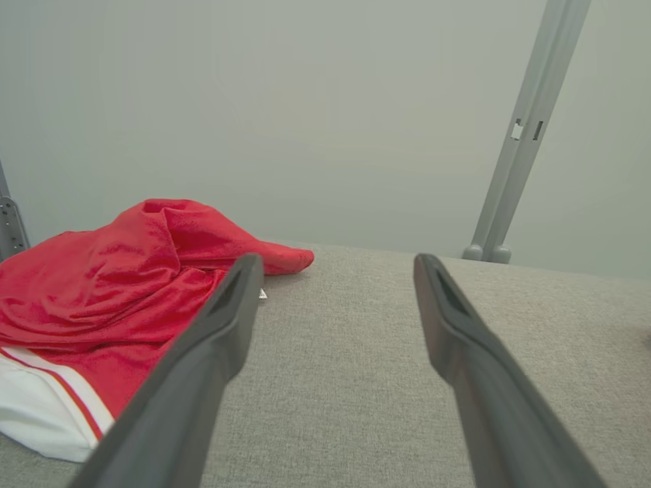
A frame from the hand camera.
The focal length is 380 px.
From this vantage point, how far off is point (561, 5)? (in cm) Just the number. 59.7
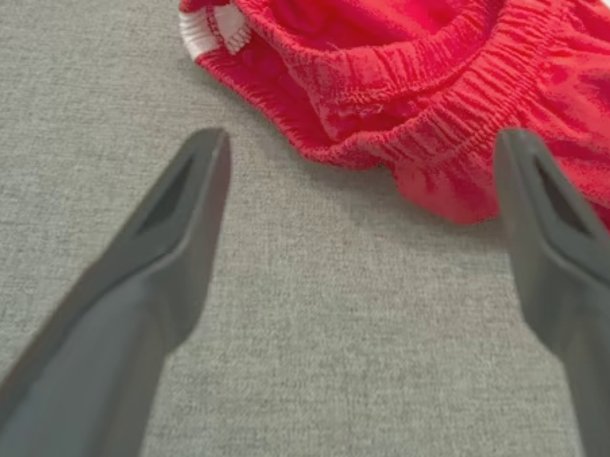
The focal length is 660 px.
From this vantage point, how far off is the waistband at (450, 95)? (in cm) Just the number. 17.7
